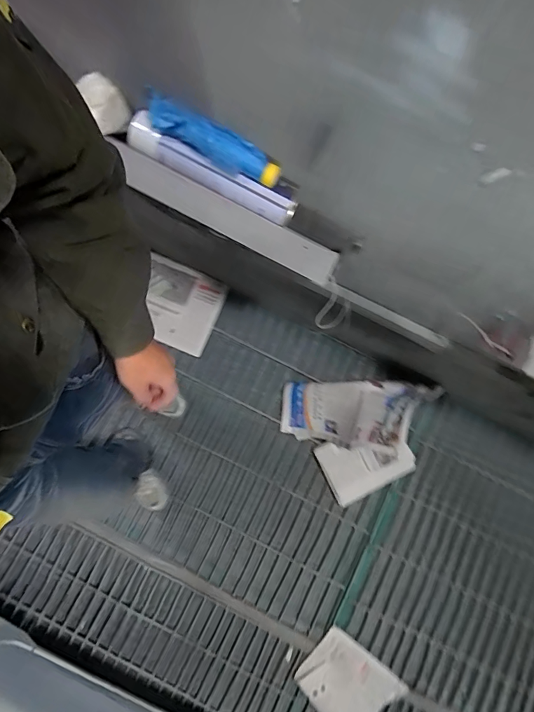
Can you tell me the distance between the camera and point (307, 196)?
68.2 centimetres

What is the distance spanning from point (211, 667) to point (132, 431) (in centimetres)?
76.2

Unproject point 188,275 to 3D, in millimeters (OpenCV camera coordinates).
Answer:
(-272, -282, 1428)

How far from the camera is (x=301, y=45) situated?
1.408ft

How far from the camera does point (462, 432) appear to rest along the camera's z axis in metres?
1.423

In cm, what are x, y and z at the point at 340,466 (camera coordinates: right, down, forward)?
(24.2, 36.4, 135.4)

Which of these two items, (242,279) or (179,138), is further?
(242,279)

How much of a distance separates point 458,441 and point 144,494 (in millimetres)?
1064

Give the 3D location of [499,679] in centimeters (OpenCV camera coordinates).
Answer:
(72.0, 100.3, 127.1)

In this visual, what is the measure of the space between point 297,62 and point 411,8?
0.142 meters

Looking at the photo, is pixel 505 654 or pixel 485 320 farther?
pixel 505 654

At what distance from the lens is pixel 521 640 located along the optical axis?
129.8cm

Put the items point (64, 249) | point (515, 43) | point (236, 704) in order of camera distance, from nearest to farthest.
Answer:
point (515, 43), point (64, 249), point (236, 704)

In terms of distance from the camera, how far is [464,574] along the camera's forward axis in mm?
1329

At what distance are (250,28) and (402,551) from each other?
1.407 metres

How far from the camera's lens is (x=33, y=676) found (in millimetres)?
910

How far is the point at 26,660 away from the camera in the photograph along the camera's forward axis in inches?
37.55

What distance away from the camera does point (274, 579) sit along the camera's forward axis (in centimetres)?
129.7

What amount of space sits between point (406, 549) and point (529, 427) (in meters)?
0.549

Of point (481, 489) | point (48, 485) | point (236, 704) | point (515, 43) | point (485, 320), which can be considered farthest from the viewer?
point (481, 489)

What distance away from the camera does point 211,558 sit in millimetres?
1309

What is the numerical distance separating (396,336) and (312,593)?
0.851 m

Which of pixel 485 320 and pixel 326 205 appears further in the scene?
pixel 485 320
